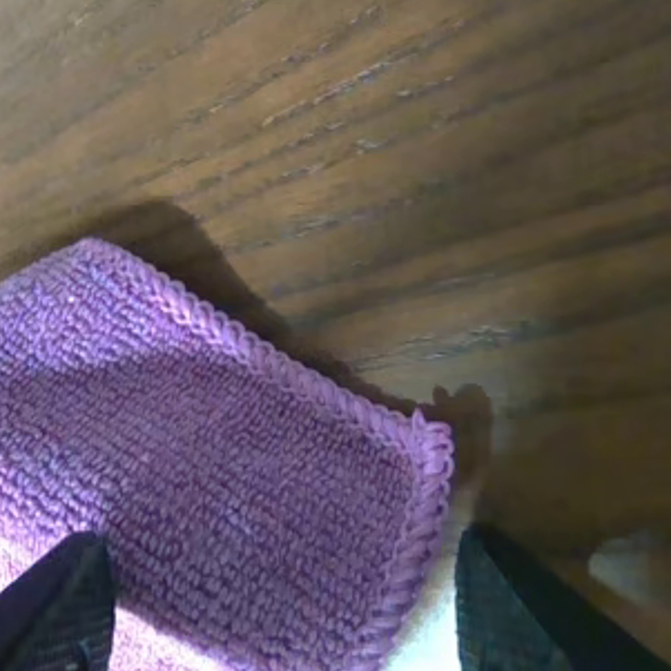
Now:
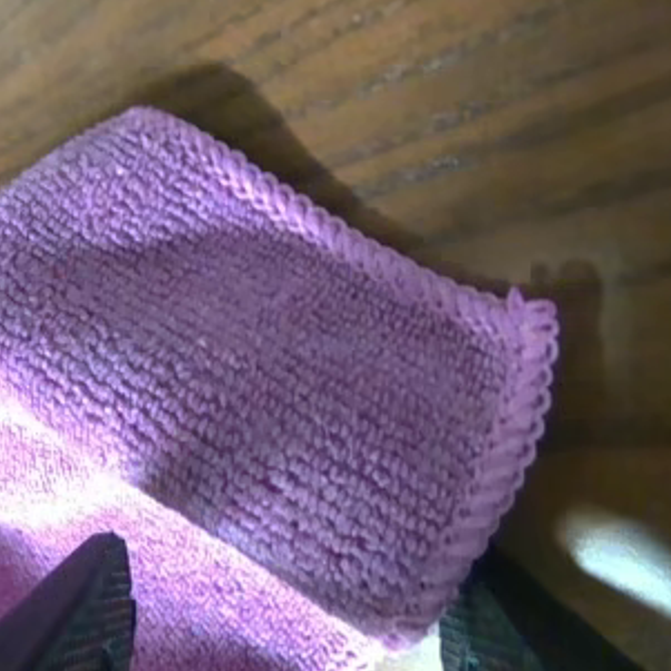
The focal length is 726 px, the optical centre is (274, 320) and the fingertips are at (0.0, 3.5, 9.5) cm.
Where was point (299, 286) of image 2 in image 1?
[233, 404]
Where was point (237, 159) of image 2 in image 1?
[177, 288]
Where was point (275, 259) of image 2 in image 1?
[211, 379]
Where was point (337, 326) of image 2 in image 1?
[266, 442]
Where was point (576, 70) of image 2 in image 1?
[466, 235]
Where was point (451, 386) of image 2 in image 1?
[365, 496]
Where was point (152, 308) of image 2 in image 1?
[100, 426]
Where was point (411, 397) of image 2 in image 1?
[330, 508]
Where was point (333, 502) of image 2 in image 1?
[261, 606]
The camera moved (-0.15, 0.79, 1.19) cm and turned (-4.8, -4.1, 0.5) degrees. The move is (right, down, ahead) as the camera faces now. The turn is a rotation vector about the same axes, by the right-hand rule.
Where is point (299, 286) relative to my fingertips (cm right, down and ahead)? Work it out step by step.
Same point in image 1: (233, 404)
Lens distortion: small
With the camera's turn undone = (233, 404) rotated by (4.8, 4.1, -0.5) degrees = (286, 343)
Parallax in y = 343 − 286 = 57 px
Pixels from centre = 343 − 320 = 23 px
Depth = (focal length × move down − pixels from centre × move ahead) ÷ parallax = (726 × 0.79 − 23 × 1.19) ÷ 57 = (573.54 − 27.37) ÷ 57 = 546.17 ÷ 57 = 9.6 cm
Right of the camera = (x − centre x) × depth ÷ focal length = (299 − 274) × 9.6 ÷ 726 = 0.3 cm
Down from the camera = (y − centre y) × depth ÷ focal length = (286 − 320) × 9.6 ÷ 726 = -0.4 cm
From the fingertips = (right, down, depth) − fingertips = (0.3, -0.4, 9.6) − (0.0, 3.5, 9.5) = (0.3, -3.9, 0.1) cm
Between the fingers? no
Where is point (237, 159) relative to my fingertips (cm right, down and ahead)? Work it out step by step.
Same point in image 1: (177, 288)
Lens distortion: small
With the camera's turn undone = (177, 288) rotated by (4.8, 4.1, -0.5) degrees = (228, 228)
Parallax in y = 228 − 159 = 69 px
Pixels from centre = 228 − 320 = -92 px
Depth = (focal length × move down − pixels from centre × move ahead) ÷ parallax = (726 × 0.79 − (-92) × 1.19) ÷ 69 = (573.54 − (-109.48)) ÷ 69 = 683.02 ÷ 69 = 9.9 cm
Right of the camera = (x − centre x) × depth ÷ focal length = (237 − 274) × 9.9 ÷ 726 = -0.5 cm
Down from the camera = (y − centre y) × depth ÷ focal length = (159 − 320) × 9.9 ÷ 726 = -2.2 cm
From the fingertips = (right, down, depth) − fingertips = (-0.5, -2.2, 9.9) − (0.0, 3.5, 9.5) = (-0.5, -5.7, 0.4) cm
Between the fingers? no
